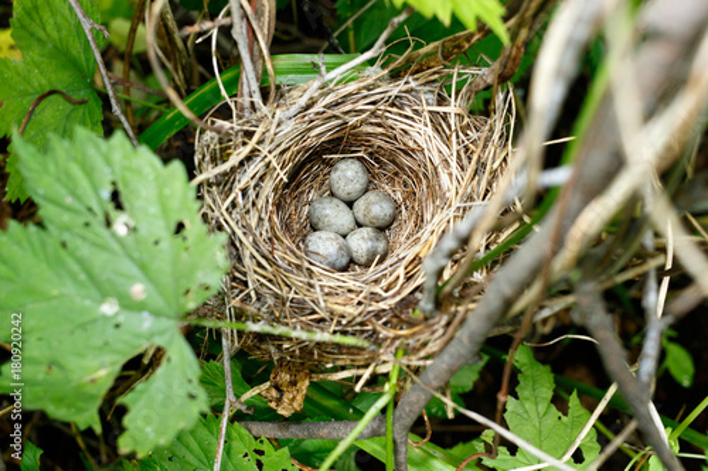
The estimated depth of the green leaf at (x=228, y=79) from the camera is 0.287 m.
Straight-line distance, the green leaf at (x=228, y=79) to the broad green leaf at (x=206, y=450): 0.156 m.
